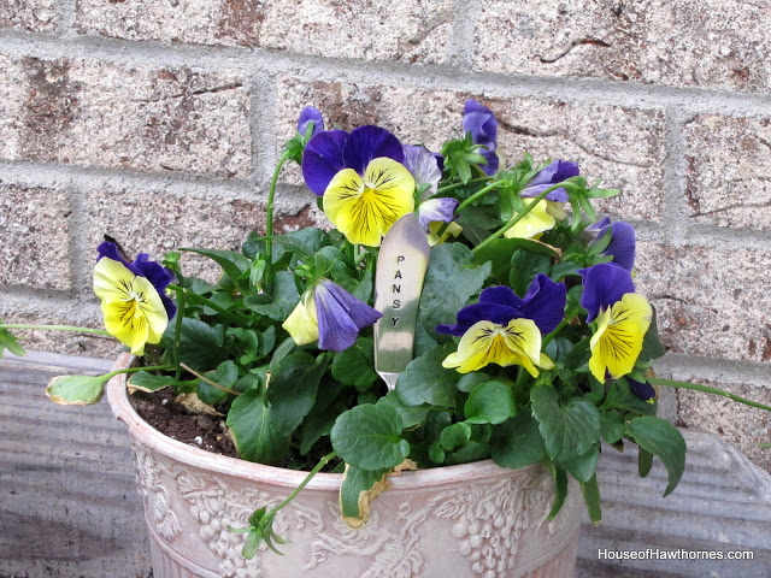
The length of the purple pansy flower @ (515, 307) is what? (Unit: cm) Return JSON.
Answer: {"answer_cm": 5.2}
how long is the pansy flower @ (507, 328) actually, not in the image
(Unit: cm) Return JSON.
Answer: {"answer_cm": 5.5}
Width across the silver knife, please. (Unit: cm) Return JSON.
Answer: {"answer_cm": 1.9}
Distance from the pot rim @ (271, 471) to the pansy flower @ (507, 328)? (Unit: cm) Return JSON.
Answer: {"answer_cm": 11.0}
Could you tell me how long the gray brick @ (519, 129) is in the real world? (Unit: cm) Return JSON.
Answer: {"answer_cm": 21.3}
